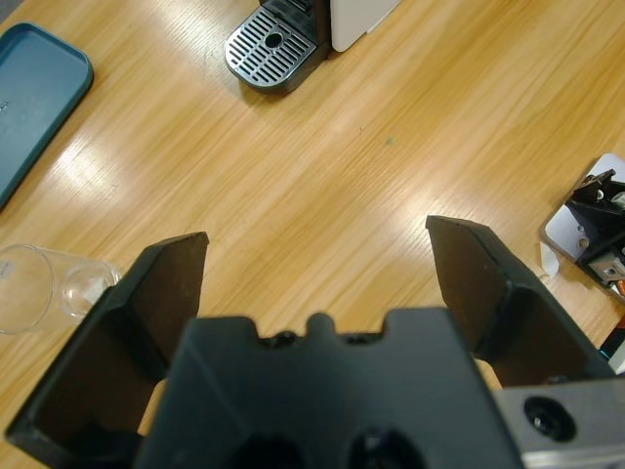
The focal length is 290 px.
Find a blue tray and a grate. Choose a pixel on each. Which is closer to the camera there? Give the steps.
Blue tray: pixel (46, 75), depth ≈ 34.5 cm
Grate: pixel (266, 49), depth ≈ 30.1 cm
Compare the depths: 30.1 < 34.5
Closer: grate
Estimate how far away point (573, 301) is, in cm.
26.9
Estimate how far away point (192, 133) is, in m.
0.322
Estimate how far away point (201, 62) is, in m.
0.333
